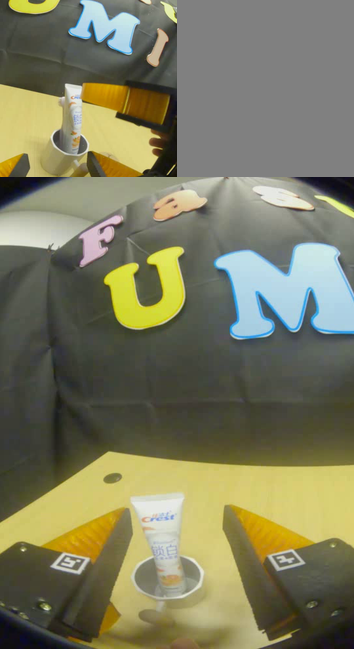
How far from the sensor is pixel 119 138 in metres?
0.49

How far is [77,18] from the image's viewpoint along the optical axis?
0.58 metres

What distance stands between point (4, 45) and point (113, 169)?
2.343 feet

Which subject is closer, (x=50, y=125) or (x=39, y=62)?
(x=50, y=125)

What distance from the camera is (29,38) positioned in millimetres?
543

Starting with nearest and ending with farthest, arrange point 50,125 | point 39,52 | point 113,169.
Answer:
point 113,169 → point 50,125 → point 39,52

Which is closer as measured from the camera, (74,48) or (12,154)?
(12,154)

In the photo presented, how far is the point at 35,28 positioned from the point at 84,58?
332 millimetres

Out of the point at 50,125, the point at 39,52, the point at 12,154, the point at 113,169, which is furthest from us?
the point at 39,52

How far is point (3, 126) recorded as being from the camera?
282mm

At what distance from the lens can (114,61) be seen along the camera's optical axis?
768 millimetres

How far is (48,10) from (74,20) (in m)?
0.15

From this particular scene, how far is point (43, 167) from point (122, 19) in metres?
0.89

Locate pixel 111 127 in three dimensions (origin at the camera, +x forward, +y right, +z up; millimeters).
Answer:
(550, 115, -203)

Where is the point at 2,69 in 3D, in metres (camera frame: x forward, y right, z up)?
(0.559, -0.466, 0.137)

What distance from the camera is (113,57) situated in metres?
0.75

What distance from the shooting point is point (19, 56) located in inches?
22.22

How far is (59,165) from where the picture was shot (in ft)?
0.63

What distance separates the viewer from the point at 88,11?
56.9cm

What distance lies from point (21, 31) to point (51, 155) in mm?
645

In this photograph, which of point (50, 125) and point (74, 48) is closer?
point (50, 125)

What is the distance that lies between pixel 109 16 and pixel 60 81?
1.825ft

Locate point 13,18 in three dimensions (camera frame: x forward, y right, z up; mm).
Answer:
(462, -350, 444)
